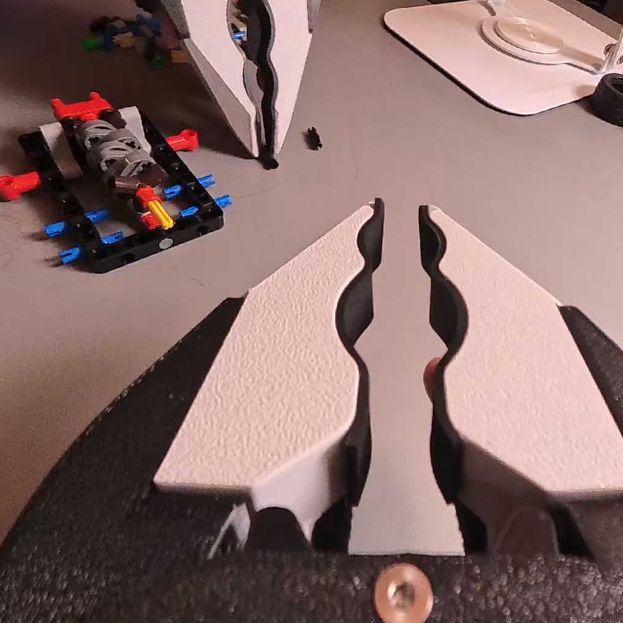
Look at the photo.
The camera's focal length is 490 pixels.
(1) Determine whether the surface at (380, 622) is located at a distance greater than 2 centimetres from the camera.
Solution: Yes.
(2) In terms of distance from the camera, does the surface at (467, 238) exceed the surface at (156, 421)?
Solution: Yes.
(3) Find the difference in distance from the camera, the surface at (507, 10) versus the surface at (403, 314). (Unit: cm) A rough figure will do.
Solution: 20
